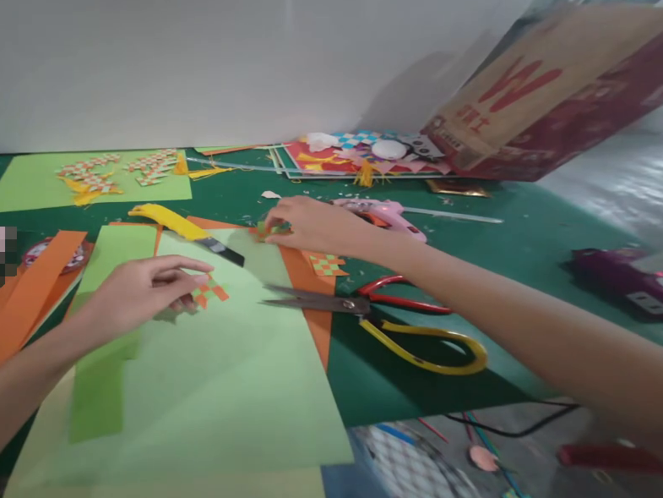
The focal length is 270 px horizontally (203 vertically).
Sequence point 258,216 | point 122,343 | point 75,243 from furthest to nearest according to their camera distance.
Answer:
1. point 258,216
2. point 75,243
3. point 122,343

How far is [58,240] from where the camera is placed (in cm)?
23.3

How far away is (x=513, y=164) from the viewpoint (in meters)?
0.57

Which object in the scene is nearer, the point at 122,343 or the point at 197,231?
the point at 122,343

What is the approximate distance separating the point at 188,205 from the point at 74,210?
0.551 ft

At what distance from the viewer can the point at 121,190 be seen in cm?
33.3

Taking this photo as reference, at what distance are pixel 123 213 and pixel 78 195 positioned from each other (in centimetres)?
9.2

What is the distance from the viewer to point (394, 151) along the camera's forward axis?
1.830ft

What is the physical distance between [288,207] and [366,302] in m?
0.15

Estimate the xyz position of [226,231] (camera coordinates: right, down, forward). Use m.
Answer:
(-0.128, -0.029, 0.339)

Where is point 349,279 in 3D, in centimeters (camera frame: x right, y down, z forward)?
(1.8, 4.5, 35.0)

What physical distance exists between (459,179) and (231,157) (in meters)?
0.41

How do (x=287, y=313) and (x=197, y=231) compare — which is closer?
(x=287, y=313)

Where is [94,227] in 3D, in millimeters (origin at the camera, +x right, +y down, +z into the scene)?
(-291, -34, 268)

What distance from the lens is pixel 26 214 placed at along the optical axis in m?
0.24

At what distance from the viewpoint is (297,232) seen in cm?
30.0

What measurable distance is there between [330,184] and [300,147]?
0.454ft

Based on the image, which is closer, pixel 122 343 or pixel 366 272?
pixel 122 343

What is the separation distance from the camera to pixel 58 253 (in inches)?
8.75

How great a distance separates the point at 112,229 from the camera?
278mm

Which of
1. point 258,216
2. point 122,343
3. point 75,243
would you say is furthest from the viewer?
point 258,216

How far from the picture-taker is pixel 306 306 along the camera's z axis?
0.30 meters

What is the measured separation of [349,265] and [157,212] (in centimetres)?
26.1
